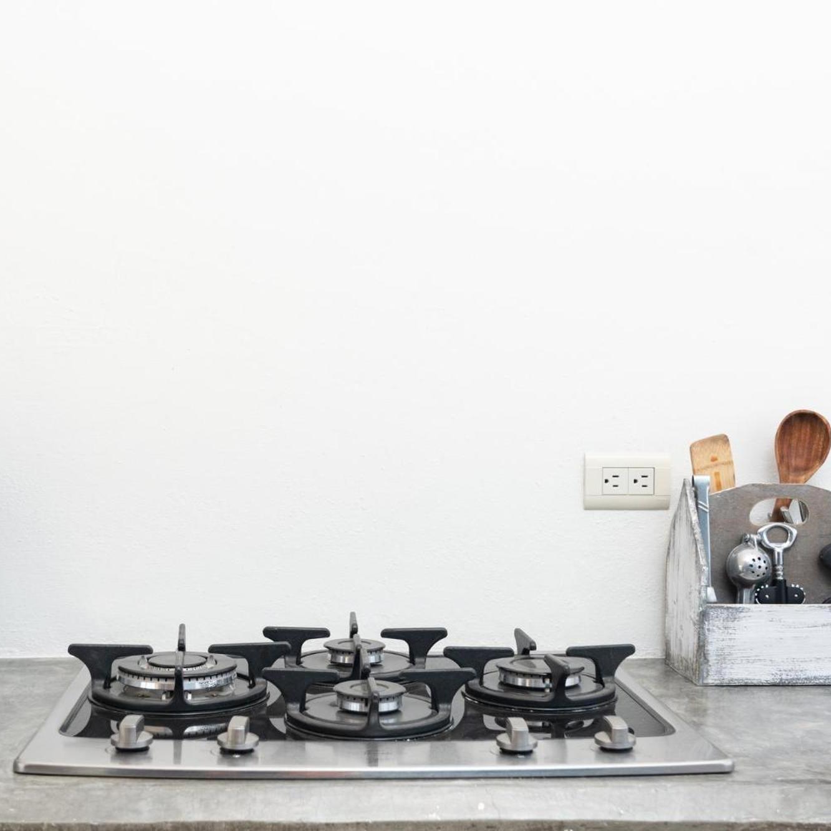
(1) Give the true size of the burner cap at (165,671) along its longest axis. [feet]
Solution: approx. 0.4 feet
